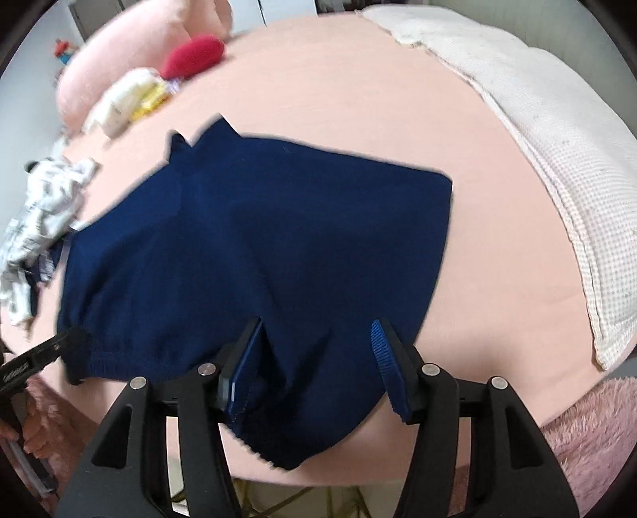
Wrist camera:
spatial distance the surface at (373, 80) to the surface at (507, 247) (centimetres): 34
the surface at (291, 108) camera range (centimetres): 31
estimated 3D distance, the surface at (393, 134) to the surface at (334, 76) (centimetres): 21
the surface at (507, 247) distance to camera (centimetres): 19
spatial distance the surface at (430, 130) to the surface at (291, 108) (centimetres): 20
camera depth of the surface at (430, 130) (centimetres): 26
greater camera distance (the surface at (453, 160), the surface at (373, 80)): surface at (373, 80)
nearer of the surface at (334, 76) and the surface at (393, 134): surface at (393, 134)
